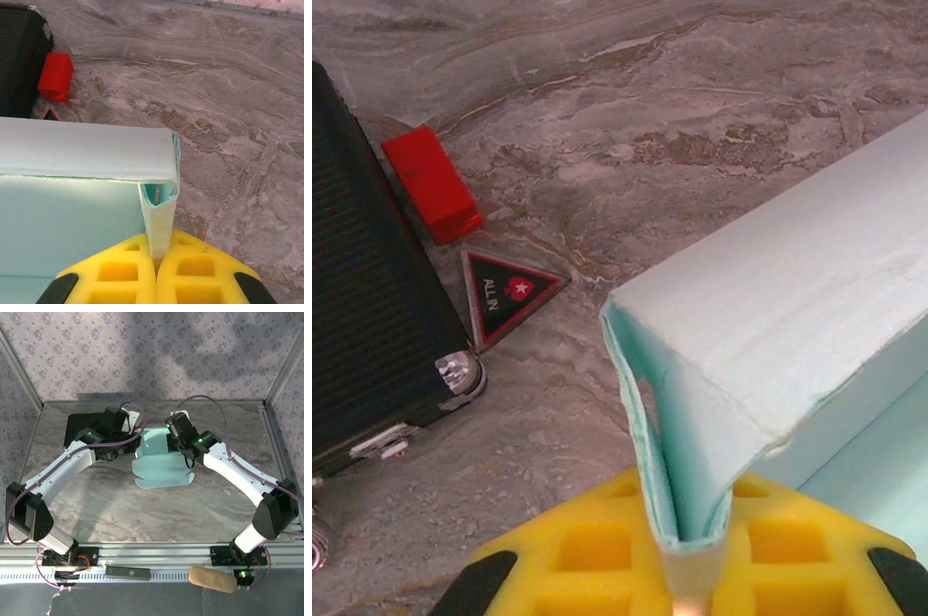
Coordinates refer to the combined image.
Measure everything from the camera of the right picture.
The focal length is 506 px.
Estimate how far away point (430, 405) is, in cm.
23.4
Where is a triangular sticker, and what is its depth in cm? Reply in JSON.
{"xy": [507, 292], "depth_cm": 30.1}
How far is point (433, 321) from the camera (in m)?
0.234
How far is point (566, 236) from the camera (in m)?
0.326
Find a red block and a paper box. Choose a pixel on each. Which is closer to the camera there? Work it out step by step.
Red block: pixel (433, 184), depth ≈ 28.9 cm
Paper box: pixel (868, 244), depth ≈ 8.6 cm
Comparison: 8.6 < 28.9
Answer: paper box
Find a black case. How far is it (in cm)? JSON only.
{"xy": [331, 295], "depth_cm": 22.7}
